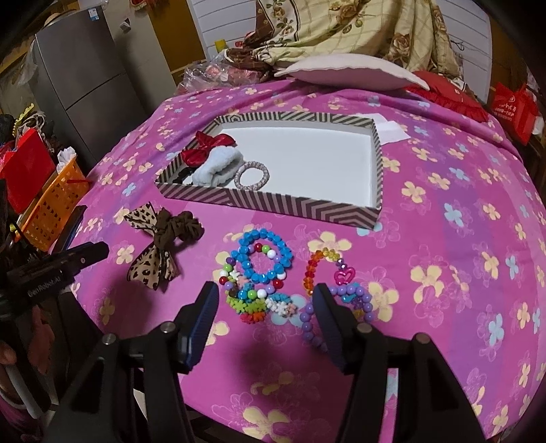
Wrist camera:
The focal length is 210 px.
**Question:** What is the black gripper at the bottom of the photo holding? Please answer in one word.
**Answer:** Nothing

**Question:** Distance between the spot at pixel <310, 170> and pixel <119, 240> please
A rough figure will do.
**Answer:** 0.33 m.

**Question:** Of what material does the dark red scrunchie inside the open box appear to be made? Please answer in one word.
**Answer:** Fabric

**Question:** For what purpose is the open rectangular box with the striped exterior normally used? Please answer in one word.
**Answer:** Storage

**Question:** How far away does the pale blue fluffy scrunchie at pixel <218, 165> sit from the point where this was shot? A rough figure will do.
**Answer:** 0.28 m.

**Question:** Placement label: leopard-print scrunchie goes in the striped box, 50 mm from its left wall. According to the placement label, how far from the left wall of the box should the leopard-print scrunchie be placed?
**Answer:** 50 mm

